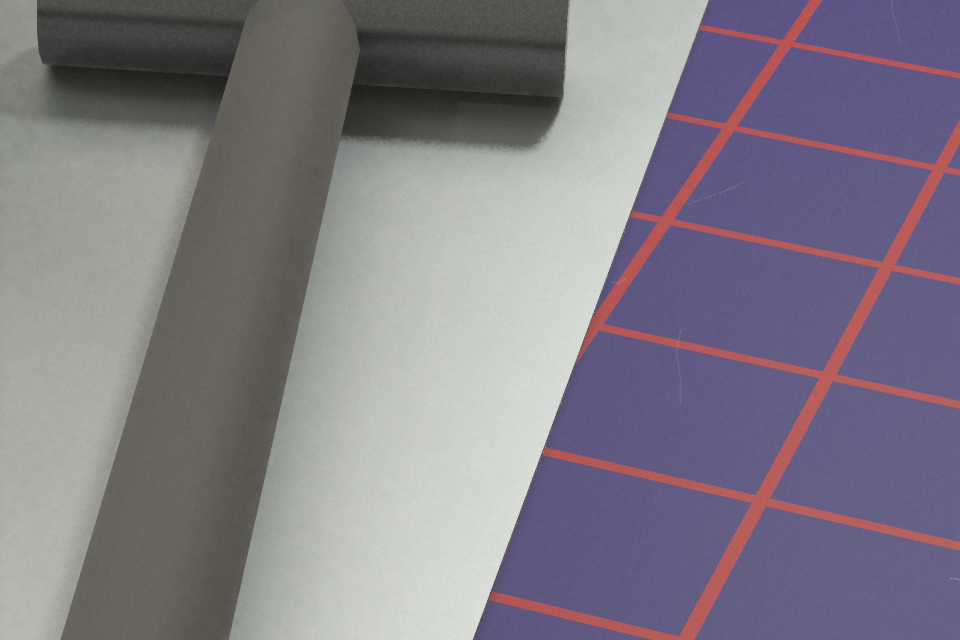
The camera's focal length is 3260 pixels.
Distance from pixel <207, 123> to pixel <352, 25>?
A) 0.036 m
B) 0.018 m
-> A
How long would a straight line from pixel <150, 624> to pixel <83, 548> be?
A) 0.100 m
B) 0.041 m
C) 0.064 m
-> C
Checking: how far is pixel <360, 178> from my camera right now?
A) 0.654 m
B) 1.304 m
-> A
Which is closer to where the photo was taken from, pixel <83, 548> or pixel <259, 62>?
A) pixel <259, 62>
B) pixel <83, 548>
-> B
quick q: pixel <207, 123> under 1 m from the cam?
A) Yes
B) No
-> A
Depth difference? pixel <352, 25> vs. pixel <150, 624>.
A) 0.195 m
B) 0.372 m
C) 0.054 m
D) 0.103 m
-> A
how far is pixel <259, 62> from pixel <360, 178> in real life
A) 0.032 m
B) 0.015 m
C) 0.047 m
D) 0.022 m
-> A
